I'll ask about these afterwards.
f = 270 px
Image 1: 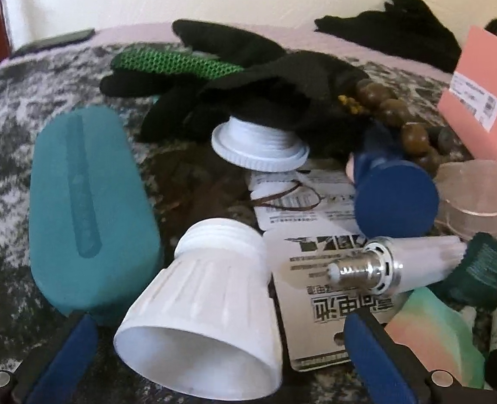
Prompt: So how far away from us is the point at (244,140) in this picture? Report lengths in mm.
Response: 153 mm

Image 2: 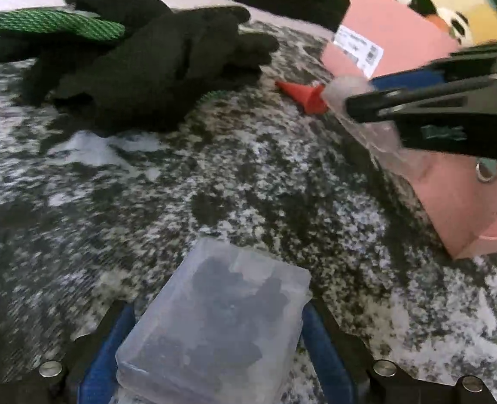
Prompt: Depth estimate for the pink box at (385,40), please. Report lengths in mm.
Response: 230 mm

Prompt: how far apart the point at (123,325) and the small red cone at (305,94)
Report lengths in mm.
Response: 217 mm

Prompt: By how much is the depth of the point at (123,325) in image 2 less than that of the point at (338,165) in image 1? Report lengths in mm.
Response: 101 mm

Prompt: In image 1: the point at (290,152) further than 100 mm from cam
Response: yes

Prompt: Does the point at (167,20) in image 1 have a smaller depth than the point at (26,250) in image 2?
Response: no

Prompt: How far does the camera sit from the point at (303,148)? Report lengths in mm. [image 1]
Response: 165 mm

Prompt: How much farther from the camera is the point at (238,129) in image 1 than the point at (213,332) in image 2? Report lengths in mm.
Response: 64 mm

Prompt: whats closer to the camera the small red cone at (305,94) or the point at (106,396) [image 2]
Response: the point at (106,396)

